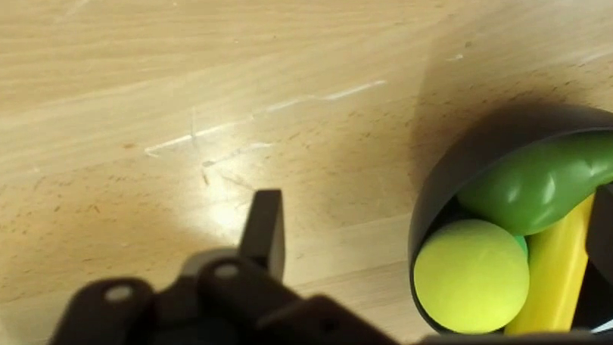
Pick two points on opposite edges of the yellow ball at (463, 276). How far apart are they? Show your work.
Physical size ≈ 6.4 cm
Edge pixels: (413, 276), (530, 276)
Size in the image = 530 - 413 = 117 px
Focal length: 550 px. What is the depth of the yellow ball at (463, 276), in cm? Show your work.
Distance from the camera = focal length * physical size / size in the image = 550 * 6.4 / 117 = 30.1 cm
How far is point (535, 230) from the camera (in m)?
0.306
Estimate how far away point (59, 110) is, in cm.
28.5
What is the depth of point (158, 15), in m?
0.263
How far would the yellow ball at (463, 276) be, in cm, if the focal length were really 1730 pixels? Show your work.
Distance from the camera = focal length * physical size / size in the image = 1730 * 6.4 / 117 = 94.6 cm
